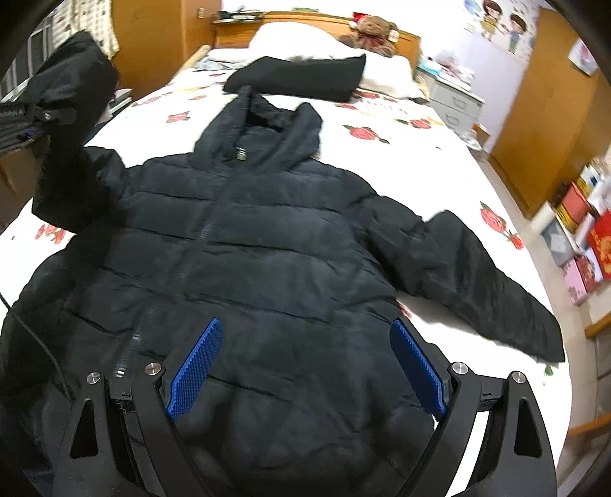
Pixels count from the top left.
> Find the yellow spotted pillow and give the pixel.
This photo doesn't show any yellow spotted pillow.
